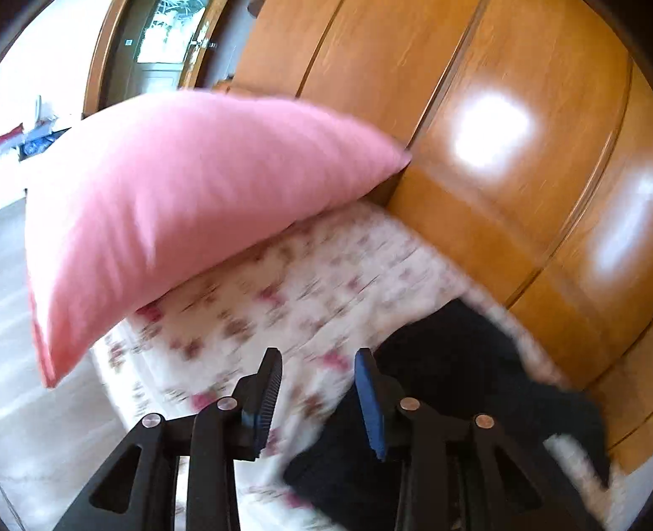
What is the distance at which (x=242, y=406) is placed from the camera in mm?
72

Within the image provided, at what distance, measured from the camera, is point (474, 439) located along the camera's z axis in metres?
0.053

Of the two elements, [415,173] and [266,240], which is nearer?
[266,240]

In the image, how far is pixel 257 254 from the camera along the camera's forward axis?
301mm

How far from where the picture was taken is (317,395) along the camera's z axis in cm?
19.9

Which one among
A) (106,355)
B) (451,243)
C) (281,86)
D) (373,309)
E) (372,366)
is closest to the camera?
(372,366)

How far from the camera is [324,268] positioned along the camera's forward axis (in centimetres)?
34.2

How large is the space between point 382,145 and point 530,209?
0.365 metres

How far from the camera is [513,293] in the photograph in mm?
490

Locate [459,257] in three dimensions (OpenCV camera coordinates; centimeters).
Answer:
(31.9, -2.3, 55.7)

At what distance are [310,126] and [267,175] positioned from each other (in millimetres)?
161

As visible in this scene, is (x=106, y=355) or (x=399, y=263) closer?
(x=106, y=355)

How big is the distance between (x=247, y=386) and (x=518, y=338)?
1.854 feet

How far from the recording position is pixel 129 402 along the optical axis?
0.406 feet

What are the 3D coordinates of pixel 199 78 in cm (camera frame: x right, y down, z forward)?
(-96.7, -147.6, 141.8)

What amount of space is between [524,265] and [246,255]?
22.52 inches

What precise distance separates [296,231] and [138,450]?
348mm

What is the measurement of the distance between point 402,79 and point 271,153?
1.510 ft

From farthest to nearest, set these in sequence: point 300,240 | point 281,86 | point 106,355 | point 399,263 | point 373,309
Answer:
1. point 281,86
2. point 399,263
3. point 300,240
4. point 373,309
5. point 106,355

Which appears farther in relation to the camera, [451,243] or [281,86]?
[281,86]

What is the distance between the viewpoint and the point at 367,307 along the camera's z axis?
317 mm

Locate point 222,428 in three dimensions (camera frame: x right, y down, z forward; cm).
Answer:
(-3.1, 4.8, 6.0)

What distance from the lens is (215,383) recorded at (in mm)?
169
